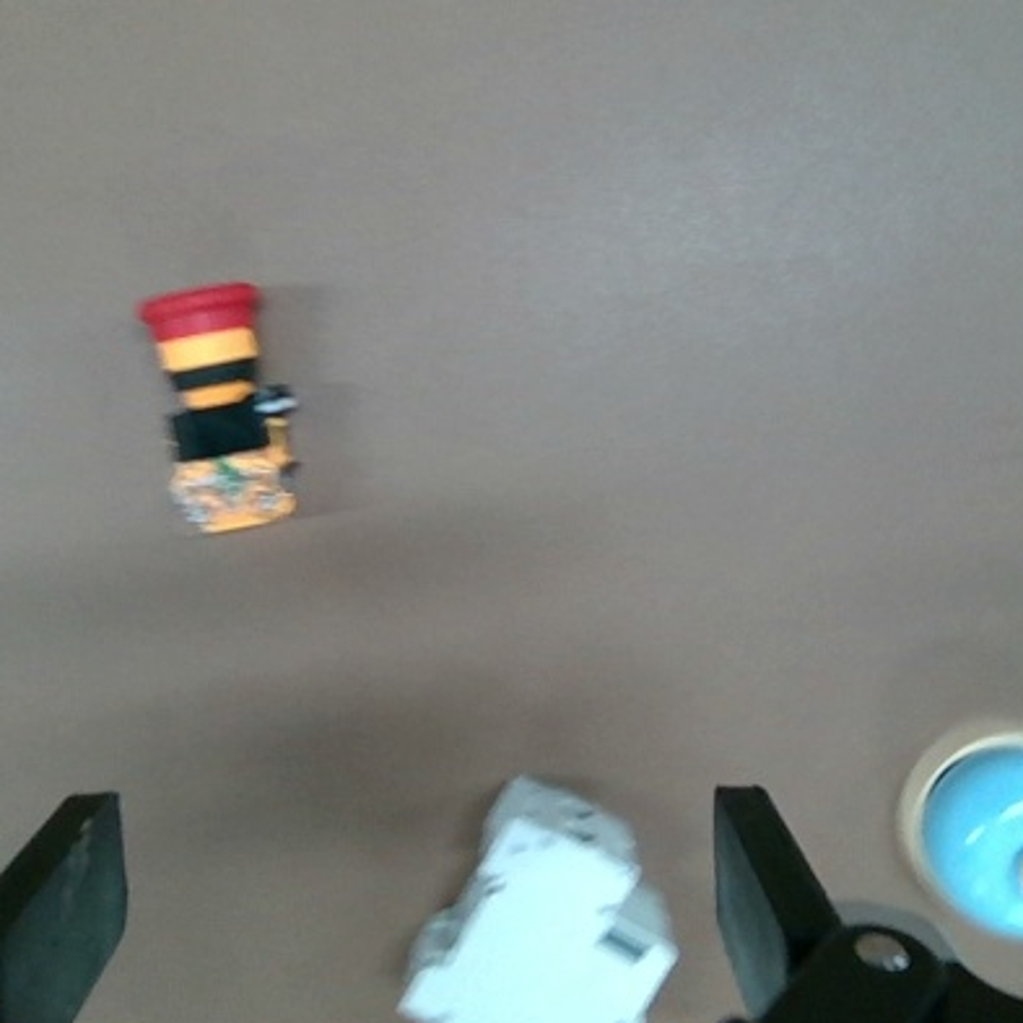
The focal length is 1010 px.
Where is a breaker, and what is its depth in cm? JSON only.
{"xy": [543, 946], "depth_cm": 31.2}
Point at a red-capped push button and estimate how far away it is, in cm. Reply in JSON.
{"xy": [224, 411], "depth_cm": 31.5}
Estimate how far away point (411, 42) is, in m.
0.331
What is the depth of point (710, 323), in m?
0.332
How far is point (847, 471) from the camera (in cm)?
33.4
